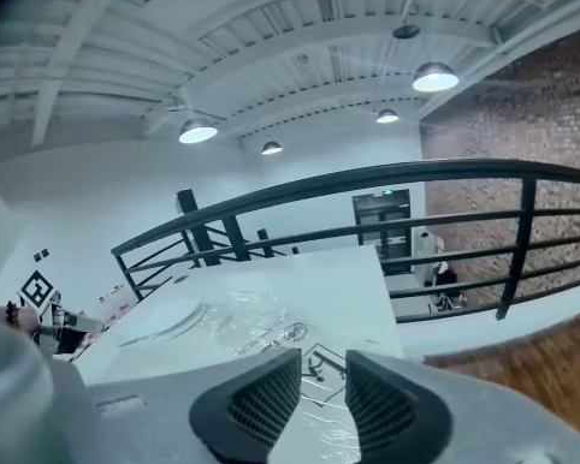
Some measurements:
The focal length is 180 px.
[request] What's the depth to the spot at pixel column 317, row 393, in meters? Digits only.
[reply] 0.15
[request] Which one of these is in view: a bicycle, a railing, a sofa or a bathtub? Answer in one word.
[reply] Railing
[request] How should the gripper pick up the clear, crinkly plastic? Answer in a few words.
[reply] Gently pinch a raised fold.
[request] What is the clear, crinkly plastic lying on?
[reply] It is lying on a flat white surface.
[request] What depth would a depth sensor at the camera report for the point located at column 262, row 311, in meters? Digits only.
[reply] 0.34
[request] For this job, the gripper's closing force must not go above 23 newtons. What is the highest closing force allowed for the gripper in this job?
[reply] The highest closing force allowed is 23 newtons.
